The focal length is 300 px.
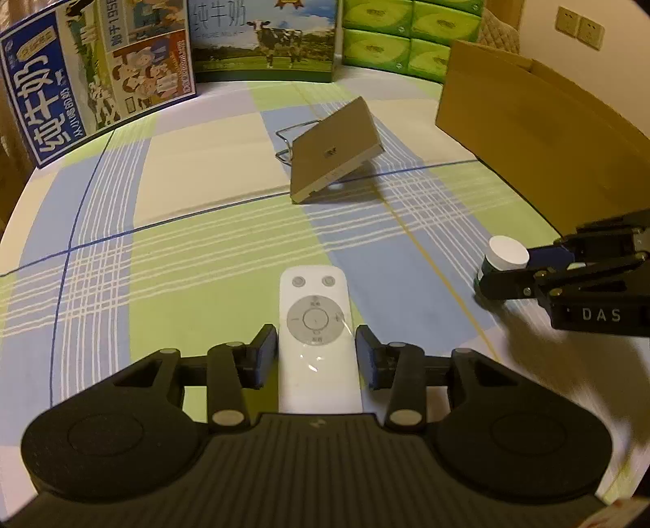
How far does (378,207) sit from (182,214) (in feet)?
0.539

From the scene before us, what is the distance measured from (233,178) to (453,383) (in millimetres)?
245

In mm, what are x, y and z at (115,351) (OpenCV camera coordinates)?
(-128, 60, 154)

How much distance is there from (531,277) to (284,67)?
1.498ft

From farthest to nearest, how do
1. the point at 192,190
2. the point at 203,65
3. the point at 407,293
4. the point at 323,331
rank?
the point at 203,65 > the point at 192,190 > the point at 407,293 > the point at 323,331

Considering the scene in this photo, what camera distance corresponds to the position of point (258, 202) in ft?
0.806

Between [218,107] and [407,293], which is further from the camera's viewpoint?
[218,107]

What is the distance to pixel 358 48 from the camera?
48.0 centimetres

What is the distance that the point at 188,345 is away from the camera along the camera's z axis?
16.4 centimetres

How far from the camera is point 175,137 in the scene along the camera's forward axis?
1.039 feet

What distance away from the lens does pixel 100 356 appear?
0.495 feet

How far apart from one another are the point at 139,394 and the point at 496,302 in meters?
0.216

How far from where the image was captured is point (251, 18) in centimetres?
35.1

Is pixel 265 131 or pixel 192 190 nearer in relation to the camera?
pixel 192 190

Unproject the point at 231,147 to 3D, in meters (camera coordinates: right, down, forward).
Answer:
(-0.091, -0.117, 0.299)

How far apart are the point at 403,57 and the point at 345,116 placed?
360 mm

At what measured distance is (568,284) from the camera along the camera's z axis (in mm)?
112

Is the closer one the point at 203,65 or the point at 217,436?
the point at 217,436

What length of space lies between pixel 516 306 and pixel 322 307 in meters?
0.147

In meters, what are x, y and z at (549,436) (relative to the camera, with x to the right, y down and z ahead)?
(0.050, 0.039, 0.042)

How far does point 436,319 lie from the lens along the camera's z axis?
18.1cm

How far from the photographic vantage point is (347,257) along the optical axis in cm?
21.1

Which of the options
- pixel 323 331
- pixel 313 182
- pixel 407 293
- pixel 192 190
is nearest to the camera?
pixel 323 331
